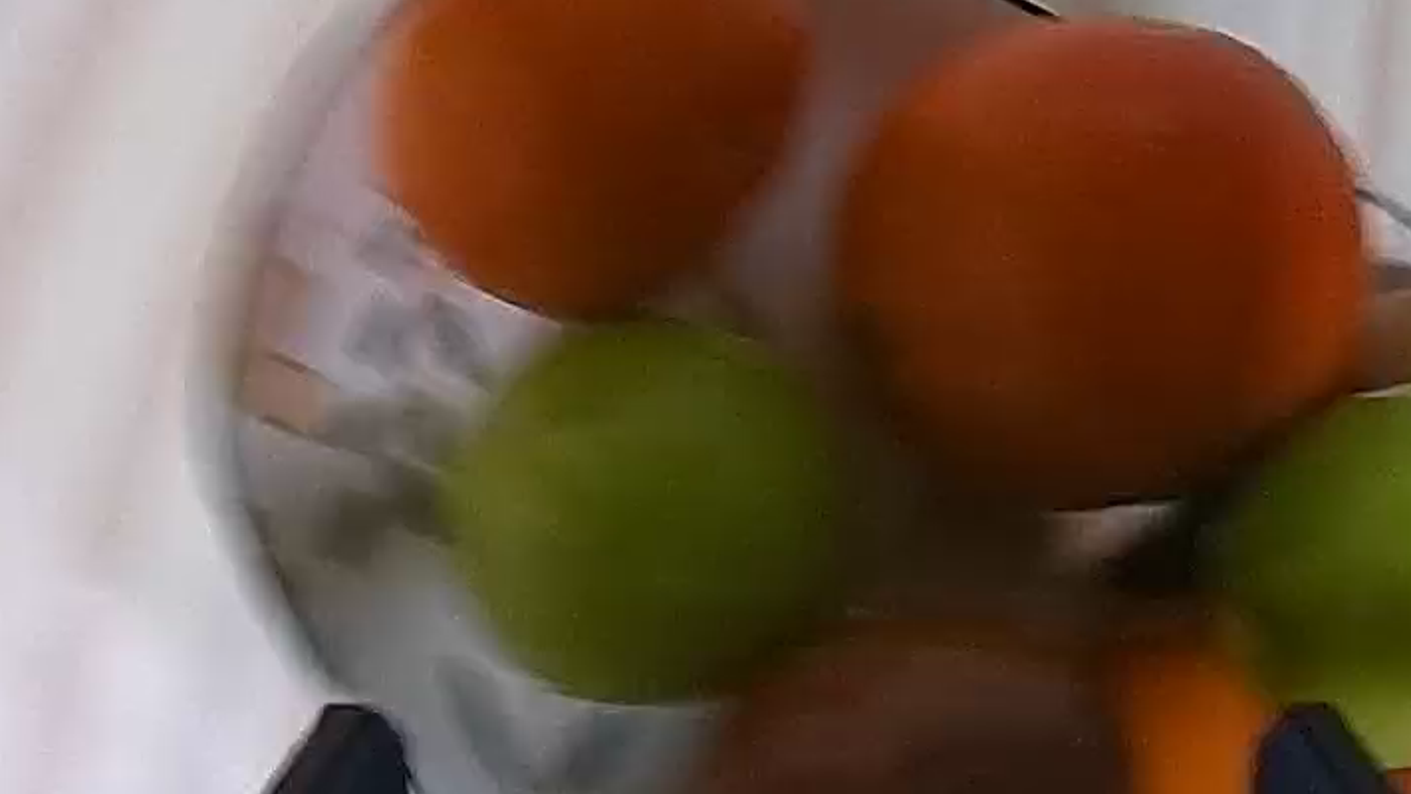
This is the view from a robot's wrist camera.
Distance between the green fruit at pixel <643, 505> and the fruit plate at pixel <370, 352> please 63 mm
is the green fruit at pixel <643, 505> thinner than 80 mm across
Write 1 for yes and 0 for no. 1
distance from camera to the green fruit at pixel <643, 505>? 158 mm
